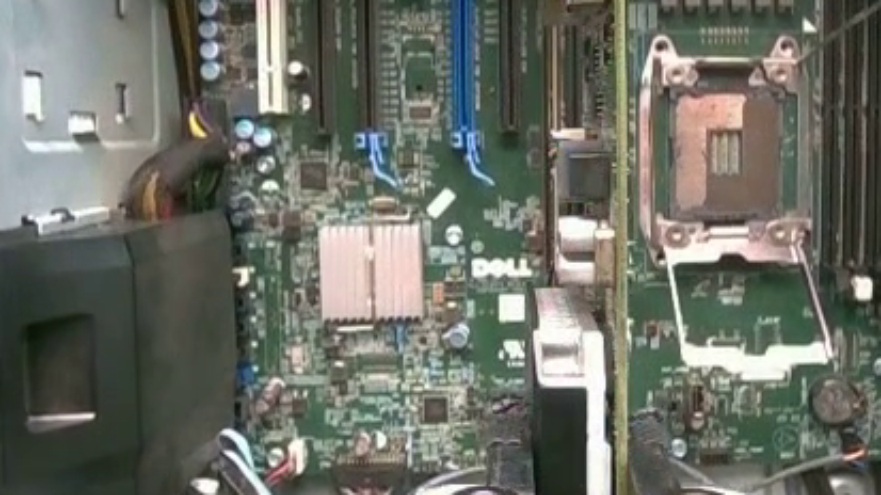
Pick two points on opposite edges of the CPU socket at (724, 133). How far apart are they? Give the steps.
Real size ≈ 8.7 cm
Opposite edges: (724, 58), (724, 254)
Apparent size = 254 - 58 = 196 px
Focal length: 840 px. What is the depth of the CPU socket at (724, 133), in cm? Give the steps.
Depth = focal length × real size / apparent size = 840 × 8.7 / 196 = 37.3 cm
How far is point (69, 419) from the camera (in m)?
0.24
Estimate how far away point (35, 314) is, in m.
0.23
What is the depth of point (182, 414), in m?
0.29
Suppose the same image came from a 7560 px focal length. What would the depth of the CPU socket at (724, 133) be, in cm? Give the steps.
Depth = focal length × real size / apparent size = 7560 × 8.7 / 196 = 335.6 cm
